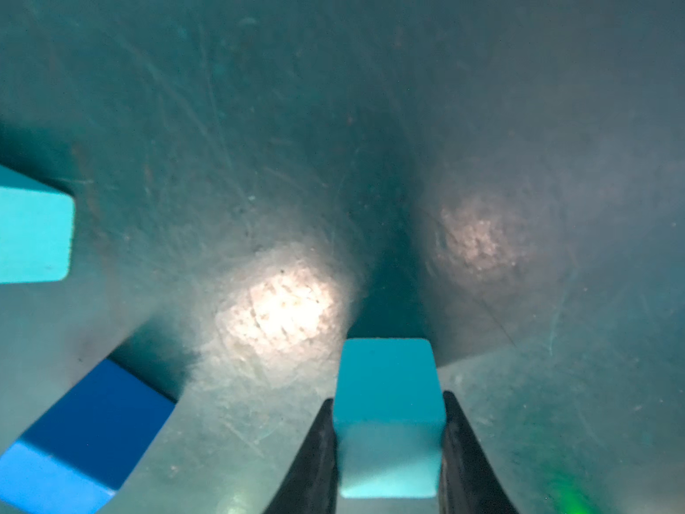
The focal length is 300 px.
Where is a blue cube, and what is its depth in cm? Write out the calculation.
Location: (71, 461)
Edges: (41, 416), (121, 484)
Apparent size = sqrt((121 - 41)^2 + (484 - 416)^2) = 105 px
True size ≈ 2.9 cm
Distance = focal length * true size / apparent size = 300 * 2.9 / 105 = 8.3 cm
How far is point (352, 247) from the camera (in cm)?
9.1
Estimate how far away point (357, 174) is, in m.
0.083
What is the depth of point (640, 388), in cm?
11.1
